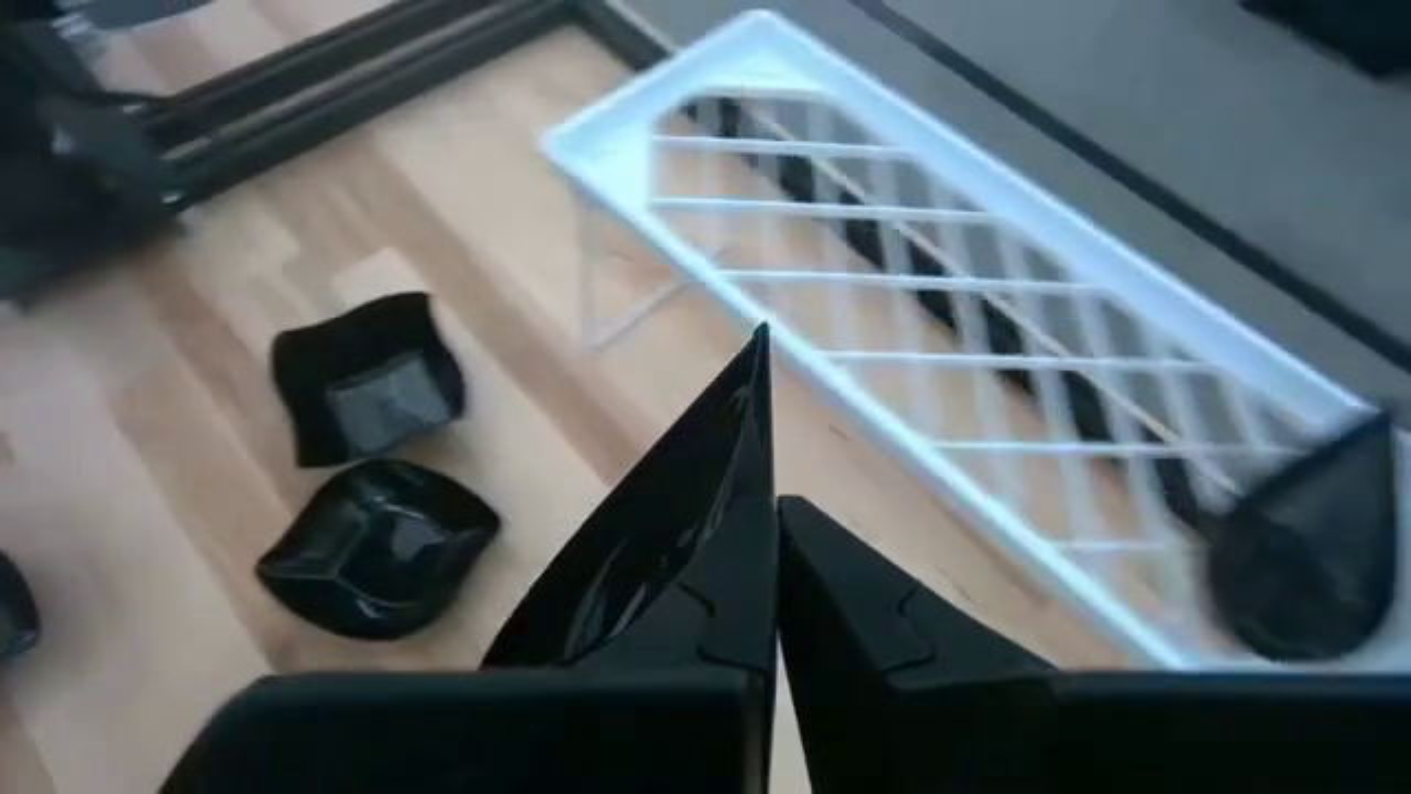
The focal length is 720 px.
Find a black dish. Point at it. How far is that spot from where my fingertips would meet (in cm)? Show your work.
Where the fingertips would meet: at (774, 523), depth ≈ 10.9 cm
Black dish: at (364, 570), depth ≈ 32.2 cm
Ahead = object depth - fingertip depth = 32.2 - 10.9 = 21.3 cm
Right of the fingertips ≈ -16.5 cm
Down from the fingertips ≈ 5.8 cm
Distance = √(ahead² + right² + down²) = √(21.3² + (-16.5)² + 5.8²) = 27.6 cm
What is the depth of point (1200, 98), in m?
1.79
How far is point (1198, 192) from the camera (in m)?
1.62
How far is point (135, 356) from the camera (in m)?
0.38
